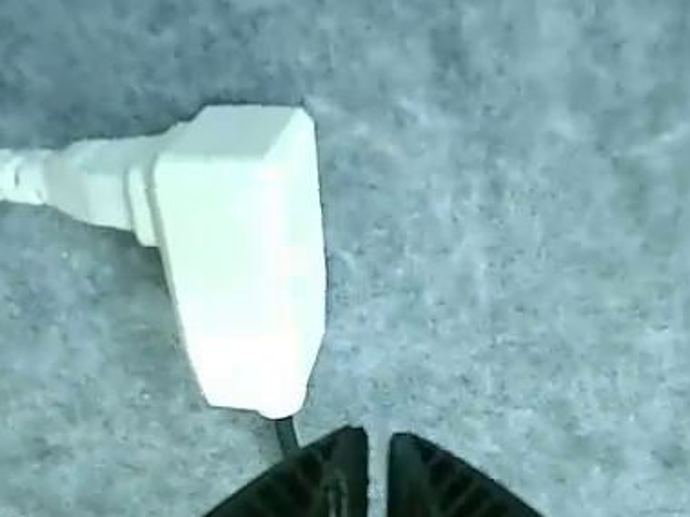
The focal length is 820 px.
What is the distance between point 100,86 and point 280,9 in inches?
1.44

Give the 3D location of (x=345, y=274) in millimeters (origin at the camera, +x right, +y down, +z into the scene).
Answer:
(0, 3, 163)

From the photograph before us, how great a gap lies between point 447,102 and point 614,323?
0.181 feet

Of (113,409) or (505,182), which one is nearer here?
(505,182)

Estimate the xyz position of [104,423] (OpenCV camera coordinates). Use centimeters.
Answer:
(-5.3, 3.7, 18.8)

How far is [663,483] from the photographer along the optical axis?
17.3cm

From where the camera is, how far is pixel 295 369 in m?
0.14

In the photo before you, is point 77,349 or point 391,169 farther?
point 77,349

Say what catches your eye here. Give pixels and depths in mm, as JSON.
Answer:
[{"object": "white corded connector", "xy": [240, 251], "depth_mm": 128}]

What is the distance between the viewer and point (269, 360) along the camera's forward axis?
0.447ft

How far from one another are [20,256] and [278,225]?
7.3 centimetres

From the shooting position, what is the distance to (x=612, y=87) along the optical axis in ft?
0.46

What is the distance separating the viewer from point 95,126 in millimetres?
159

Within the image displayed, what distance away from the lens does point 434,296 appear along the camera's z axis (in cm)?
16.2

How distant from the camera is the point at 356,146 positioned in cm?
15.2

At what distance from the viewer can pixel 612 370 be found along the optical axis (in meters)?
0.16
